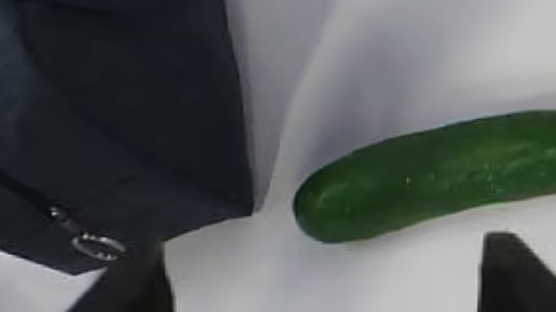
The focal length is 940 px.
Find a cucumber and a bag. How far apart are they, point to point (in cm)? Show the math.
Cucumber: at (405, 180), depth: about 44.3 cm
Bag: at (22, 66), depth: about 37.0 cm
Gap in the image plane: about 16.5 cm
Depth gap = 44.3 - 37.0 = 7.3 cm
Straight-line distance = sqrt(gap in the image plane^2 + depth gap^2) = sqrt(16.5^2 + 7.3^2) = 18.0 cm
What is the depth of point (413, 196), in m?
0.44
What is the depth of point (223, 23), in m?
0.55
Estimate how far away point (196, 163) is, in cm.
48.6
